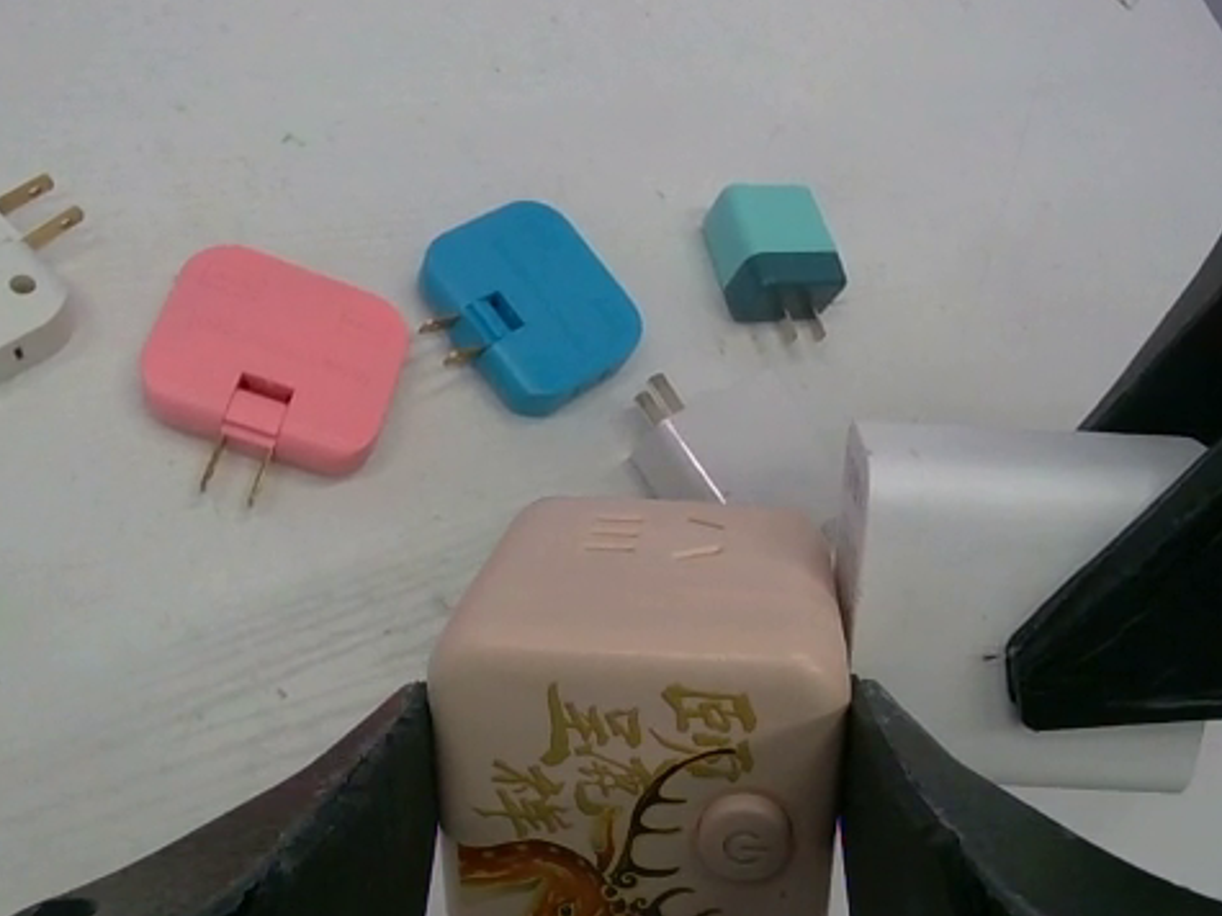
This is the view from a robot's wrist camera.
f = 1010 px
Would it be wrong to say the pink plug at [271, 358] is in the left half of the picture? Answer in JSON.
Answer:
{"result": "no"}
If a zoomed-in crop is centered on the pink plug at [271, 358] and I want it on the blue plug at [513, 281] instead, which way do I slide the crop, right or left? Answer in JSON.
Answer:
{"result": "right"}
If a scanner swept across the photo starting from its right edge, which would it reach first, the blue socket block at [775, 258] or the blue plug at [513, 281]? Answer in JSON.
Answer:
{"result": "the blue socket block"}
